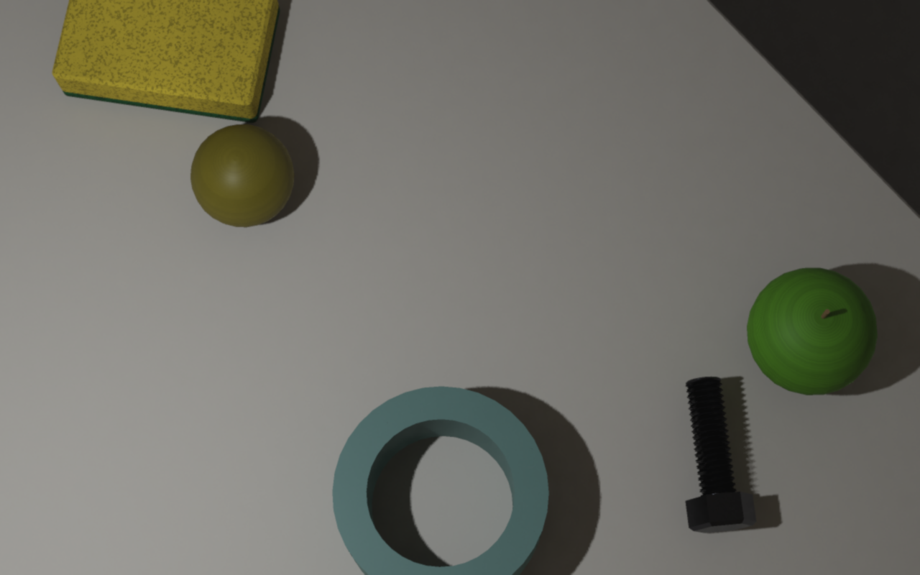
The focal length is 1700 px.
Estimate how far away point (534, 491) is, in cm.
87.1
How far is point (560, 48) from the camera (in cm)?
98.8
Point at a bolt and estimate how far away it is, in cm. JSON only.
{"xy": [714, 464], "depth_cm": 90.0}
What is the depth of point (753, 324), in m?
0.901
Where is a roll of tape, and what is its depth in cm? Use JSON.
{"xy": [436, 420], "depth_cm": 88.5}
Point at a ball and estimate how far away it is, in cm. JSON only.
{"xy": [242, 175], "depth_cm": 91.1}
